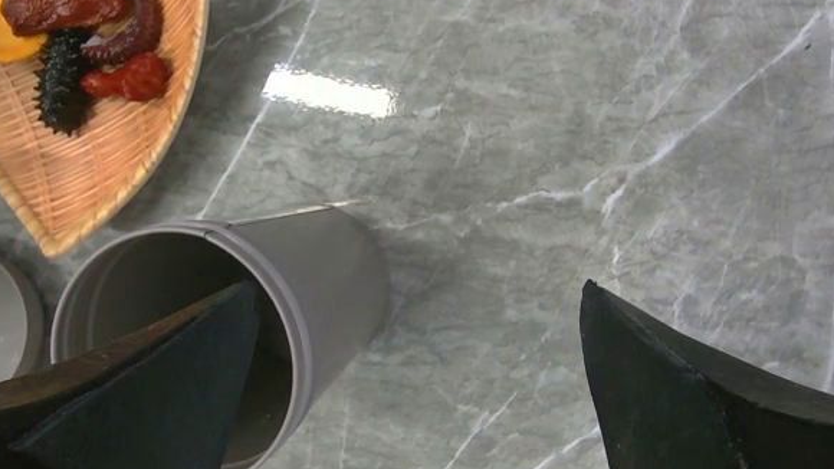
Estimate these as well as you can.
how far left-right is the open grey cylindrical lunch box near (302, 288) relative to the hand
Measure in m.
Something like 0.047 m to the left.

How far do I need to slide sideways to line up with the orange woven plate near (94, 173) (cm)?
Should be 21.5 cm to the left.

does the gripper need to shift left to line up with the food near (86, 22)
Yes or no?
yes

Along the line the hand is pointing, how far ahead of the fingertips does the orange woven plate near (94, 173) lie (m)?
0.175 m.

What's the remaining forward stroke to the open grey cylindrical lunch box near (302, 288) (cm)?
4.4 cm in the pointing direction.

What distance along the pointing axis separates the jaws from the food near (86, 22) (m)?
0.233 m along the approach axis.

